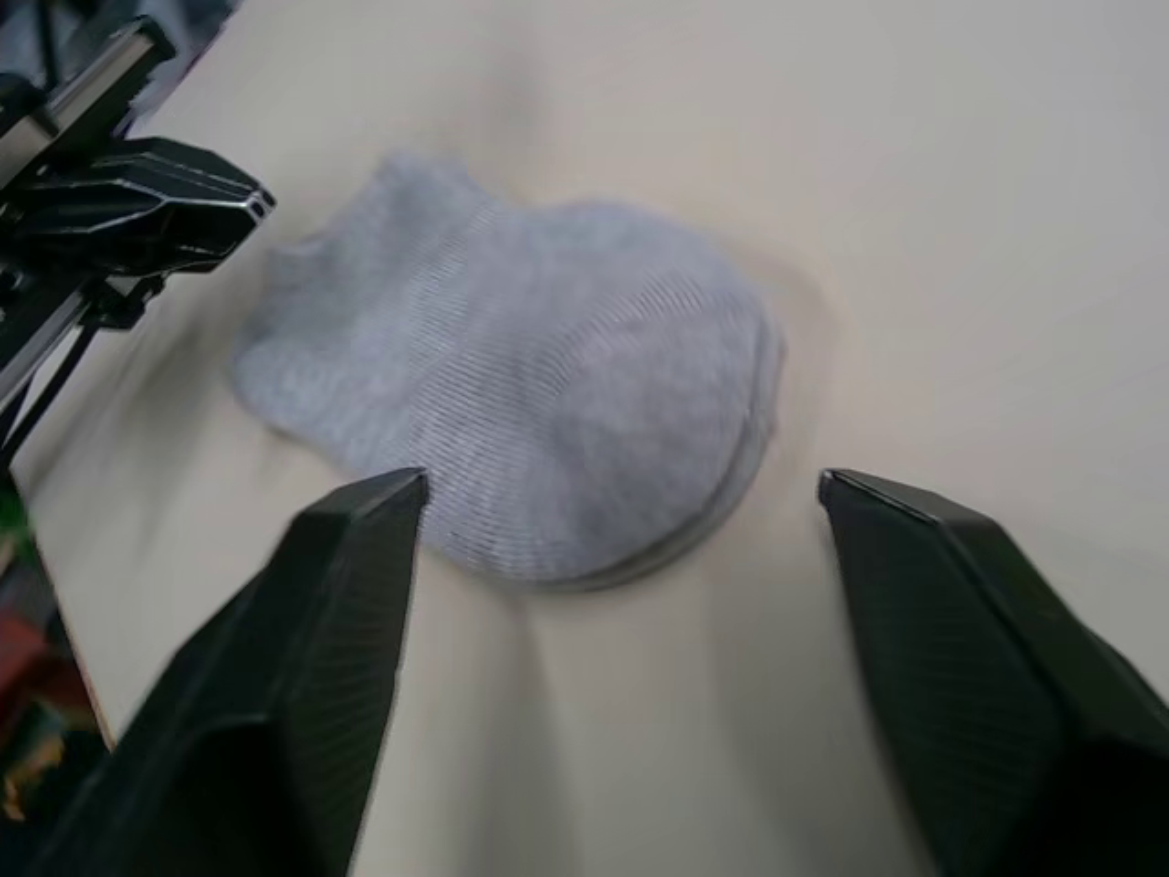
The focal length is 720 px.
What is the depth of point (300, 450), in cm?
21.3
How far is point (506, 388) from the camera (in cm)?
14.8
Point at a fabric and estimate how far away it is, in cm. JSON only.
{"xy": [570, 360], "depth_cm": 13.5}
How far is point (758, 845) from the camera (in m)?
0.101
